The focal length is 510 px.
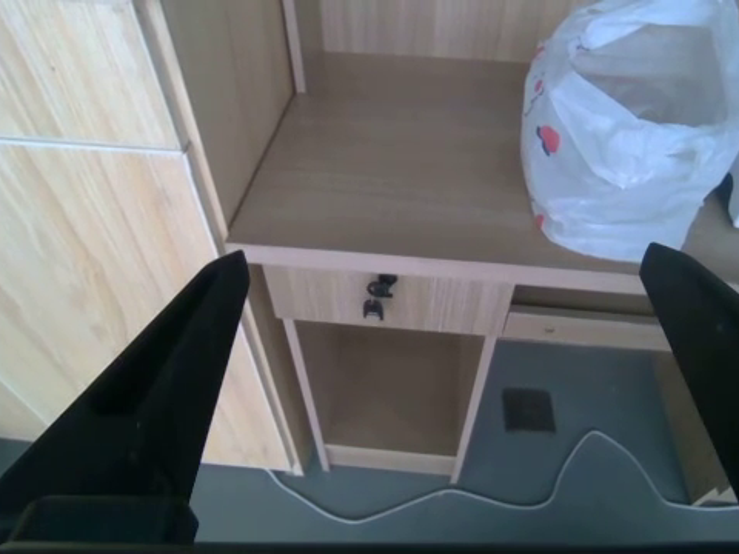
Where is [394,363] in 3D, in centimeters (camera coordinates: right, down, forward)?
(5.7, 18.7, 107.2)

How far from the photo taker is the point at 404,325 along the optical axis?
0.633 m

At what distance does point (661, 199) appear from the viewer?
449mm

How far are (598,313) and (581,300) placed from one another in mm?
28

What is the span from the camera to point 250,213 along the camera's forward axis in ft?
1.896

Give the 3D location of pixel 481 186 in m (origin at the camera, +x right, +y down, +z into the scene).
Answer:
(0.137, -0.108, 0.607)

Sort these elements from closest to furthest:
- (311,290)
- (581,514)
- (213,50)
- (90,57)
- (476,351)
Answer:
1. (90,57)
2. (213,50)
3. (311,290)
4. (476,351)
5. (581,514)

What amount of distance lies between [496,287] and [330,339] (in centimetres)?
41.4

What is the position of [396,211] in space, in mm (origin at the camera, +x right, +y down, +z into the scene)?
(33, -74, 580)

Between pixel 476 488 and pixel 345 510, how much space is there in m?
0.270

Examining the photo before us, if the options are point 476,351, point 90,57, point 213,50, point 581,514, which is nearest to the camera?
point 90,57

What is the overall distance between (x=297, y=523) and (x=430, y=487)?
27.3cm

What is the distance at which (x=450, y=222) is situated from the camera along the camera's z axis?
568mm

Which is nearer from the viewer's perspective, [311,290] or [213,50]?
[213,50]

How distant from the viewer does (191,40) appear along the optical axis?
44.4cm

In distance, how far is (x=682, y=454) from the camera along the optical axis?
3.334 feet

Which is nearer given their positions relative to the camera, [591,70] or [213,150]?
[213,150]

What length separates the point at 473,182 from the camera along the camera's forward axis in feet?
2.006

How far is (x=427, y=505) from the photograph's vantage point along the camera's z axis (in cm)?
100.3

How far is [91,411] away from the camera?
0.265 ft

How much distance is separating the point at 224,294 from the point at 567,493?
1.093 m

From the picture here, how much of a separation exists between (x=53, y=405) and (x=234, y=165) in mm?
623

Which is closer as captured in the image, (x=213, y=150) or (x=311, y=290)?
(x=213, y=150)
